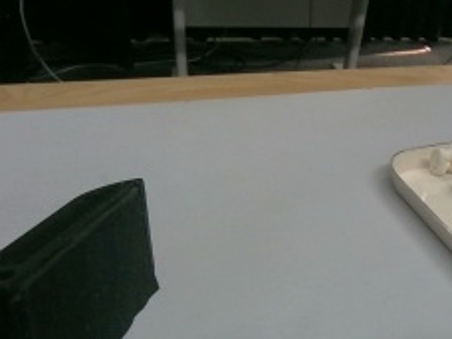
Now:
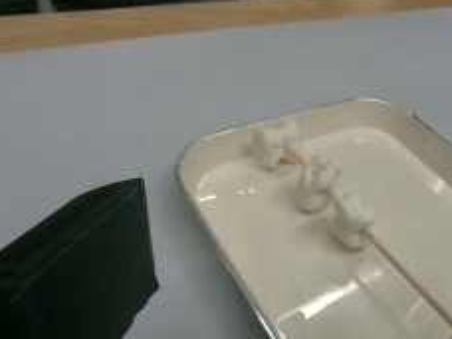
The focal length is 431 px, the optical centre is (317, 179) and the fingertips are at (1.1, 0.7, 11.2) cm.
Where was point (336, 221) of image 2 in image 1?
out of view
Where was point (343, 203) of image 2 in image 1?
out of view
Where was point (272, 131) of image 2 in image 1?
[445, 151]
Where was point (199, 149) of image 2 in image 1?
[401, 157]
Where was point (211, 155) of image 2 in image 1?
[406, 162]
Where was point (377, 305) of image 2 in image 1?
out of view
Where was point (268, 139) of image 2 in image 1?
[443, 155]
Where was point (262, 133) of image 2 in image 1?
[440, 151]
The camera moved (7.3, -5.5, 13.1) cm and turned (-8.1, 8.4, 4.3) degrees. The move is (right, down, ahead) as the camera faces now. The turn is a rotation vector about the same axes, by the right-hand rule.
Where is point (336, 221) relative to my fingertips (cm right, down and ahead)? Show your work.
Same point in image 1: out of view, so can't triangulate
Depth by eye ≈ 19.6 cm
Right of the camera = (x − centre x) × depth ÷ focal length = (336 − 317) × 19.6 ÷ 431 = 0.9 cm
Down from the camera = (y − centre y) × depth ÷ focal length = (221 − 179) × 19.6 ÷ 431 = 1.9 cm
From the fingertips = (right, down, depth) − fingertips = (0.9, 1.9, 19.6) − (1.1, 0.7, 11.2) = (-0.2, 1.2, 8.4) cm
Between the fingers? no
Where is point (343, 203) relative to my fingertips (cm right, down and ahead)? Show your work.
Same point in image 1: out of view, so can't triangulate
Depth by eye ≈ 18.8 cm
Right of the camera = (x − centre x) × depth ÷ focal length = (343 − 317) × 18.8 ÷ 431 = 1.1 cm
Down from the camera = (y − centre y) × depth ÷ focal length = (203 − 179) × 18.8 ÷ 431 = 1.0 cm
From the fingertips = (right, down, depth) − fingertips = (1.1, 1.0, 18.8) − (1.1, 0.7, 11.2) = (0.0, 0.3, 7.6) cm
Between the fingers? no
